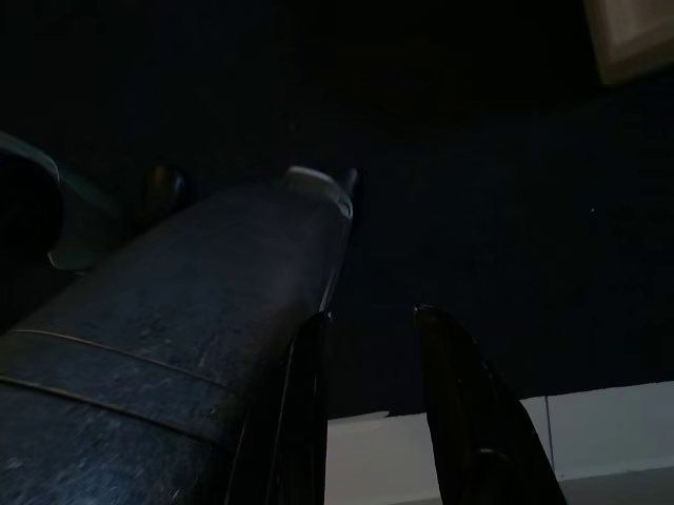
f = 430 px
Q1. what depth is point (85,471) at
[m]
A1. 0.071 m.

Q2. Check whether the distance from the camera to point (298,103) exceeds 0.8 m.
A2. Nope.

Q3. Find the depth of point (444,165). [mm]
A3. 598 mm.

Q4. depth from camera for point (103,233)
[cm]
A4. 43.7 cm.

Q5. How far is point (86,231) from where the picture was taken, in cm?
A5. 40.7 cm.

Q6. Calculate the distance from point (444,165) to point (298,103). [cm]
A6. 22.6 cm.

